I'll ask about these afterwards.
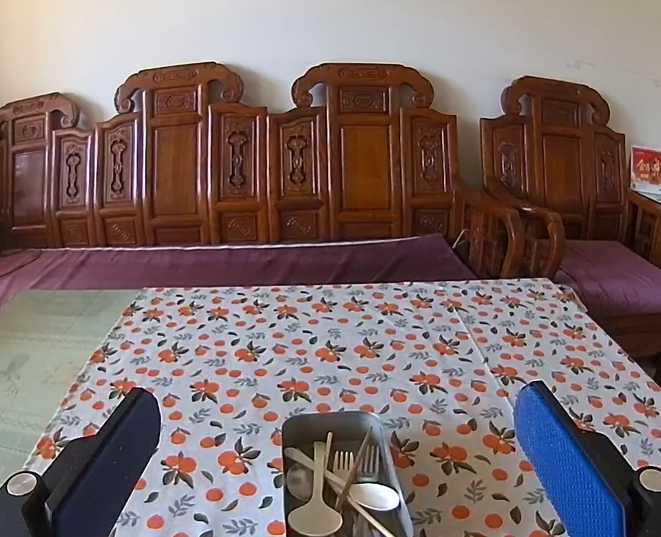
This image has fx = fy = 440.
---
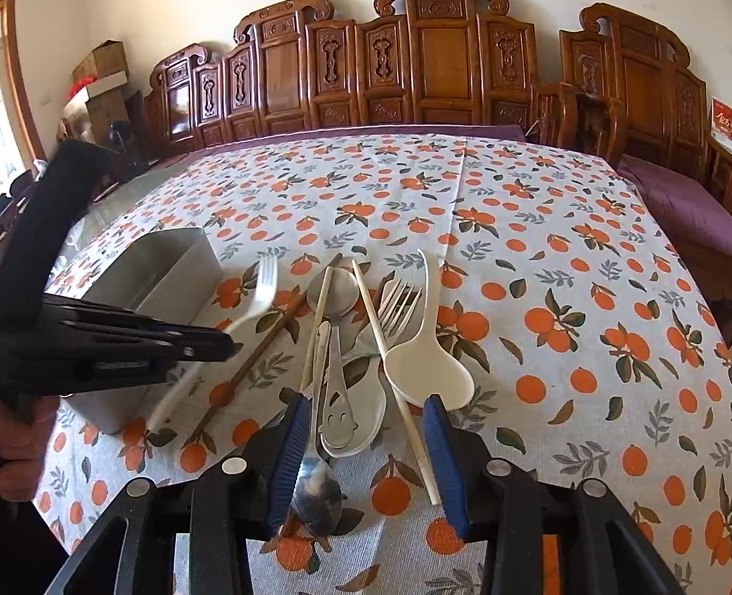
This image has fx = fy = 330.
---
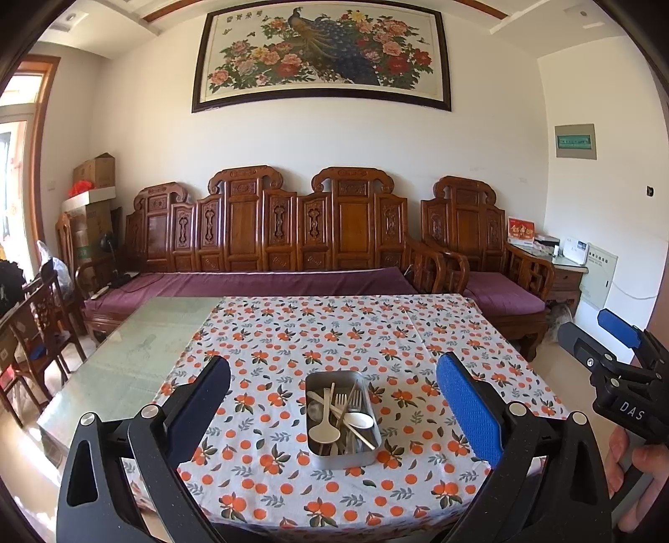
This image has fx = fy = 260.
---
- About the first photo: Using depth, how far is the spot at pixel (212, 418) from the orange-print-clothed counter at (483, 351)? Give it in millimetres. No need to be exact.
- 467 mm
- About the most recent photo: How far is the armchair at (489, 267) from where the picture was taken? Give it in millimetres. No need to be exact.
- 1619 mm
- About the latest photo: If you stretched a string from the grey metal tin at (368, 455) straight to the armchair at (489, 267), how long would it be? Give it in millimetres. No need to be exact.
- 1711 mm
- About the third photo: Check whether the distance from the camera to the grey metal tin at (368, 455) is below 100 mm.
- no
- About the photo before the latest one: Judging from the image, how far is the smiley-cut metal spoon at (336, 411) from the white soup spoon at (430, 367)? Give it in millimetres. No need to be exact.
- 62 mm
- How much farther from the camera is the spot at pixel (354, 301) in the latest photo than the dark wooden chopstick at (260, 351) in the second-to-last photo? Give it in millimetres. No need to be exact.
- 725 mm
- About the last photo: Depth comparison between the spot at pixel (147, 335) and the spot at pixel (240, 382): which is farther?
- the spot at pixel (147, 335)
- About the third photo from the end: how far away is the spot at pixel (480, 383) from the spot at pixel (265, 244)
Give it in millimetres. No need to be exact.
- 1088 mm
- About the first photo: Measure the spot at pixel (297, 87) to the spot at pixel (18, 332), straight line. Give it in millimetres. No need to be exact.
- 1223 mm
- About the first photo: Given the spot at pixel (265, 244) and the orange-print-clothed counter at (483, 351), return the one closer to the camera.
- the orange-print-clothed counter at (483, 351)
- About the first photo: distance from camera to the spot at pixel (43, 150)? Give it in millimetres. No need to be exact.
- 1533 mm
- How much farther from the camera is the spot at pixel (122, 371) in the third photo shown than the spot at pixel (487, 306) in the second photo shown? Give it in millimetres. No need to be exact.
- 265 mm
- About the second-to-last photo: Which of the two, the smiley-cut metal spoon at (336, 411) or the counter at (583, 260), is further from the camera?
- the counter
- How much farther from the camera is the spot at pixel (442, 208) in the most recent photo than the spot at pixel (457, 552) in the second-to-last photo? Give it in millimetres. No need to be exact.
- 1452 mm
